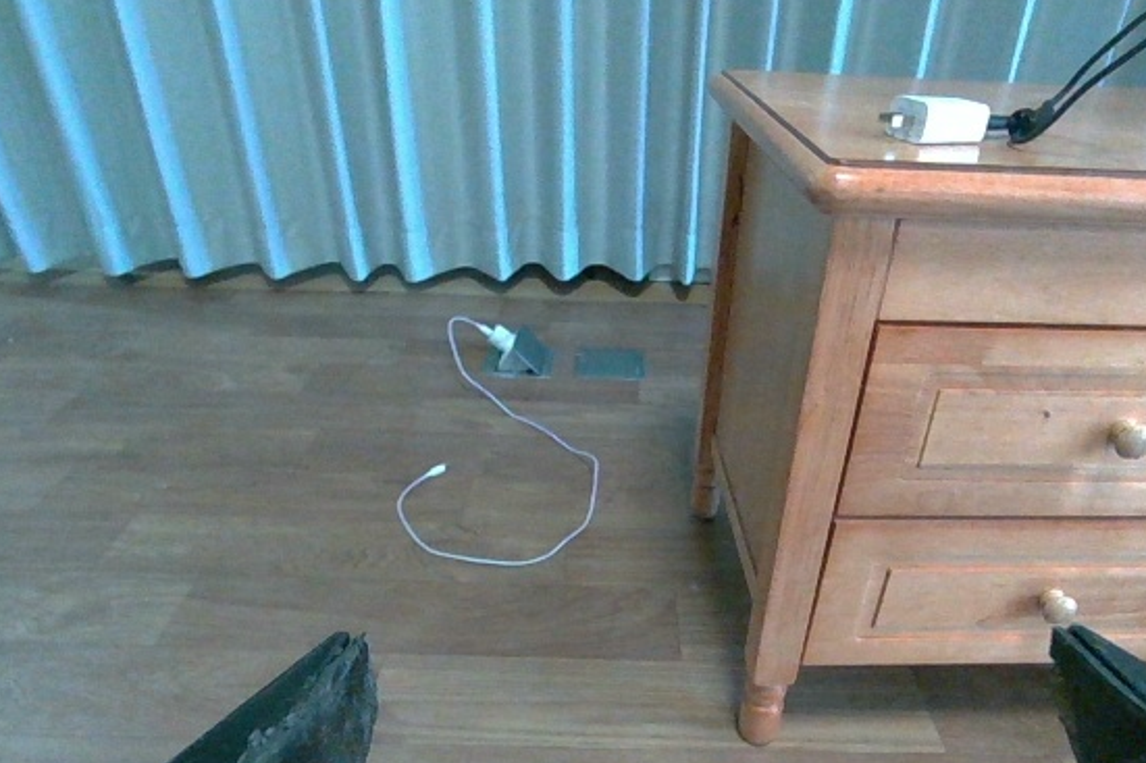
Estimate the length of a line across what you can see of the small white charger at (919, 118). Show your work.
Actual span ≈ 6.5 cm
Opposite edges: (880, 116), (988, 122)
Span in pixels = √((988 − 880)² + (122 − 116)²) = 108 px
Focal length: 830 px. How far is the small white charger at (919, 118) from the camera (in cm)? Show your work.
Depth = focal length × actual span ÷ span in pixels = 830 × 6.5 ÷ 108 = 50.0 cm
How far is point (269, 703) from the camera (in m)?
0.08
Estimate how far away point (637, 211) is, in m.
1.70
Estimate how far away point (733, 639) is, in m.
0.88
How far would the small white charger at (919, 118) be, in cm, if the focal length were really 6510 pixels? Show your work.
Depth = focal length × actual span ÷ span in pixels = 6510 × 6.5 ÷ 108 = 391.8 cm
